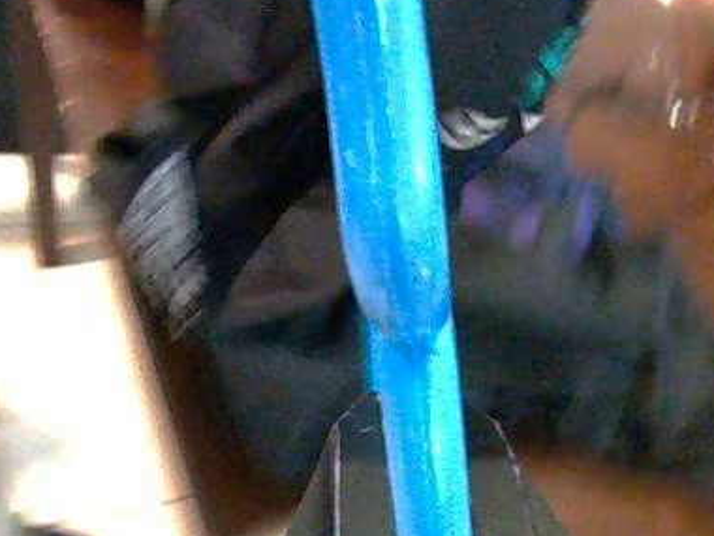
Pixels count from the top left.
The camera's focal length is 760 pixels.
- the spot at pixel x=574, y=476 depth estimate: 39 cm
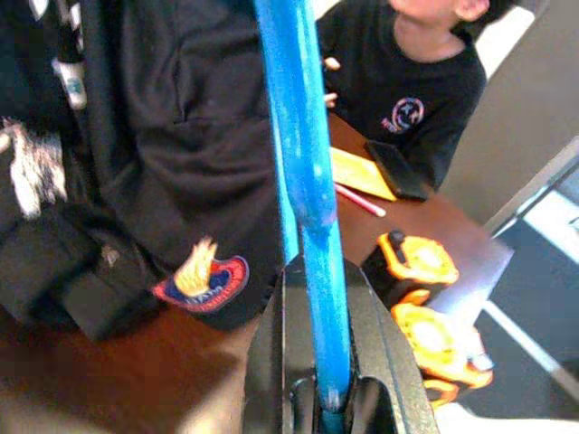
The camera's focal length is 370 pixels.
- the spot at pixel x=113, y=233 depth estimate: 32 cm
